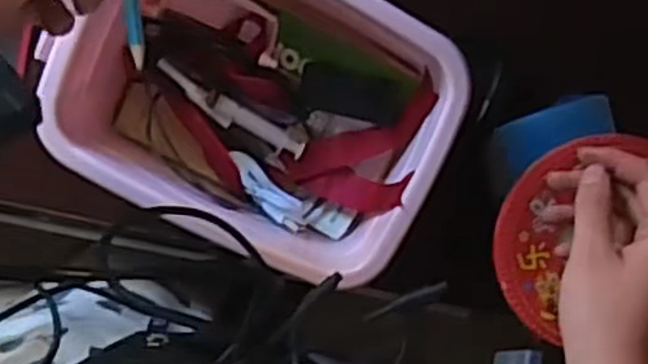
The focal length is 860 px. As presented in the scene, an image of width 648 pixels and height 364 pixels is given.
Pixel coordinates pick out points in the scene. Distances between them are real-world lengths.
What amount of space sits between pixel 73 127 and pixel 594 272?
13.65 inches

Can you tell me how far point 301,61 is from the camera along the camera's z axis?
63.9 centimetres

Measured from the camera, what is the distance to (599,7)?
70.7cm

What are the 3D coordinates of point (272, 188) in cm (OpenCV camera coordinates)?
(-3.7, 0.6, 63.7)

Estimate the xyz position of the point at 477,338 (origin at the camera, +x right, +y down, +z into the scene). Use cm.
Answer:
(13.9, 14.2, 75.4)

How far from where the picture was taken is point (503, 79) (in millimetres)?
768

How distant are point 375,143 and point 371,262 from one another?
108mm

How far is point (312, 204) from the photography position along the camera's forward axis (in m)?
0.65

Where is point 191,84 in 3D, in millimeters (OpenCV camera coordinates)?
(-93, -67, 630)

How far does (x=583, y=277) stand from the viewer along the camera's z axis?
436mm

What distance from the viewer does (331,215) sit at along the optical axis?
25.66 inches

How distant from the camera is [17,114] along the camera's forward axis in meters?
0.39

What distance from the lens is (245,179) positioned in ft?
2.08

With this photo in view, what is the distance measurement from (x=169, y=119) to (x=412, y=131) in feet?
0.57

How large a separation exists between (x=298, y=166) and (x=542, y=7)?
0.26 metres

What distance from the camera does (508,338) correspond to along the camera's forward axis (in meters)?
0.74
